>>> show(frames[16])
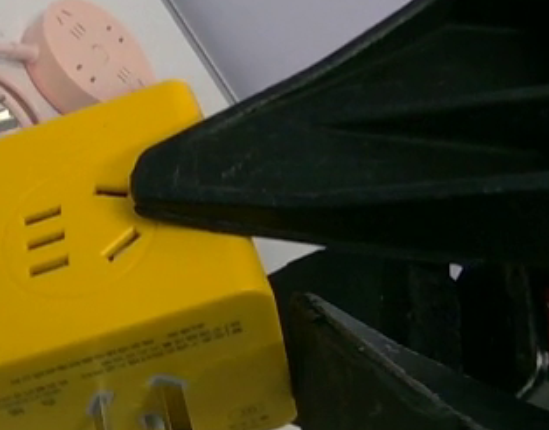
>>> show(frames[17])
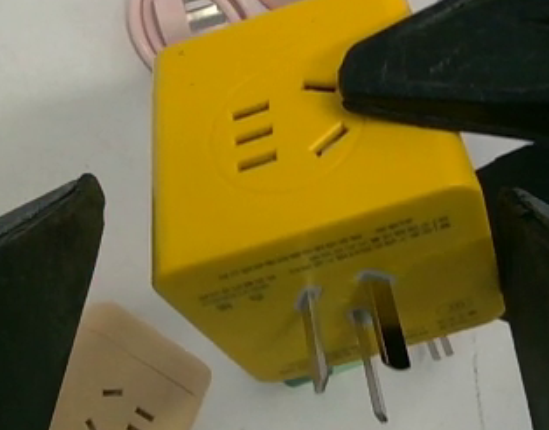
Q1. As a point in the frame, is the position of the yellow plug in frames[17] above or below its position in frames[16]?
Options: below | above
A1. above

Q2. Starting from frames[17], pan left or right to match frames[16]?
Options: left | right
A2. right

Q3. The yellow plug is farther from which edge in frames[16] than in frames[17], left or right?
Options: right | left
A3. right

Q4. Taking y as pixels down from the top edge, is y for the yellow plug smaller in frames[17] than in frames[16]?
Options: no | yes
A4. yes

